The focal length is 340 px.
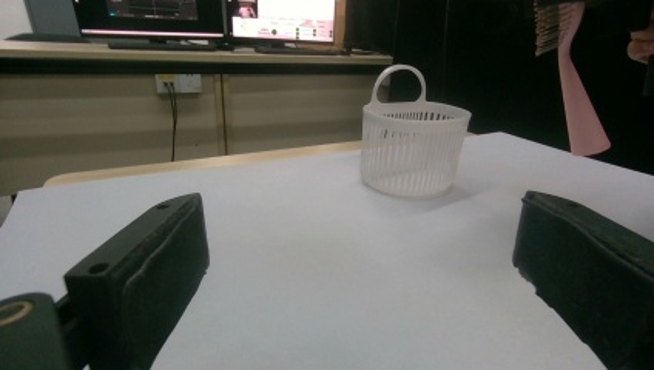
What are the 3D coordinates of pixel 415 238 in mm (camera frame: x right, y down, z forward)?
(84, 50, 319)

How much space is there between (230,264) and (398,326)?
0.451ft

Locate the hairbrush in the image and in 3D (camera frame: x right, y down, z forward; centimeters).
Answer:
(576,85), at (22.7, -9.1, 30.3)

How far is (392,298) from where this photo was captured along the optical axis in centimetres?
24.5

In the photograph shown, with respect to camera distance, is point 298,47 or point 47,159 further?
point 298,47

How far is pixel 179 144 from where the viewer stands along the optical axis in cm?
144.7

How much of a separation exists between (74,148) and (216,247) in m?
1.339

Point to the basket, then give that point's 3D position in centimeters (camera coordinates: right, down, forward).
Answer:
(415,145), at (9.6, -4.3, 36.4)

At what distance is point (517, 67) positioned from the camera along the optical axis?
1035mm

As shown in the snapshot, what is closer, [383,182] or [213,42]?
[383,182]

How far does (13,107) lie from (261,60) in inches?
35.04

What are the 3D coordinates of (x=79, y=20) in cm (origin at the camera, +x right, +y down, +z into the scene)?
(-105.7, -70.2, 141.6)

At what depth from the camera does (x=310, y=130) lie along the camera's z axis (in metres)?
1.722

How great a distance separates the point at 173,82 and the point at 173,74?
0.097 ft

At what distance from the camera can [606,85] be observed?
33.19 inches

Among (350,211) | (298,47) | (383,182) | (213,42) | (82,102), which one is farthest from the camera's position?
(298,47)

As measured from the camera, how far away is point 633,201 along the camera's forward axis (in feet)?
1.405

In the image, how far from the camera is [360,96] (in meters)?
1.748

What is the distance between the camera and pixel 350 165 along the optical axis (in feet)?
1.567
